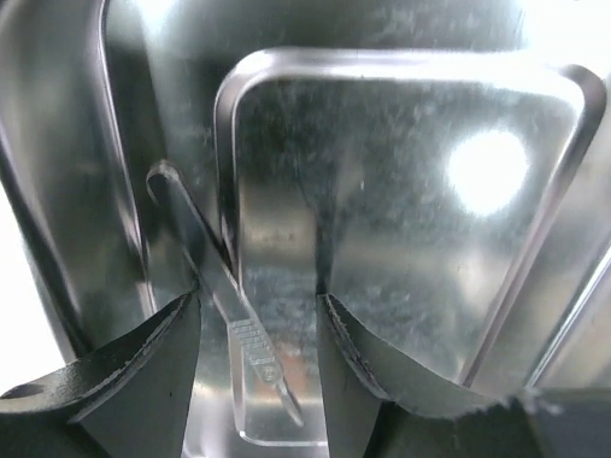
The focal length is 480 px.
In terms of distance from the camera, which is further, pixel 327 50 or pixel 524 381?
pixel 524 381

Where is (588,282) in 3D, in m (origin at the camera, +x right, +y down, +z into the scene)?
(0.092, 0.017, 0.158)

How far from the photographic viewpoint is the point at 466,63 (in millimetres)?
110

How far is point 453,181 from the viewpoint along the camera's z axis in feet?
0.425

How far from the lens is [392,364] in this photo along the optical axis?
0.088 m

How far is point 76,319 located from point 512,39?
0.113 metres

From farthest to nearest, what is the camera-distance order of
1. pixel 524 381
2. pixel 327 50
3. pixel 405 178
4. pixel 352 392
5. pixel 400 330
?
pixel 524 381 → pixel 400 330 → pixel 405 178 → pixel 327 50 → pixel 352 392

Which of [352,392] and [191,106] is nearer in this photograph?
[352,392]

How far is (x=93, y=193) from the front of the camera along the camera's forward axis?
10.7 cm

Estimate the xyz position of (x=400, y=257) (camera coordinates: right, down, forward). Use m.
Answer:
(0.028, 0.009, 0.145)

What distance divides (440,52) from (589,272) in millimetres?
93

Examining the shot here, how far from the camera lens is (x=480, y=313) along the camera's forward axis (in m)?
0.163

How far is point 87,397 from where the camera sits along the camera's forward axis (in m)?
0.066

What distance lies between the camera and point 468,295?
157 mm

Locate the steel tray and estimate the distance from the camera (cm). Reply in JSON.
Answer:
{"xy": [405, 254], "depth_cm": 14.5}

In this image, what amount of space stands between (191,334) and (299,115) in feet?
0.213

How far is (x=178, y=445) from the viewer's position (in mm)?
114

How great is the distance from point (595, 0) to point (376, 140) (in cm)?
5.3
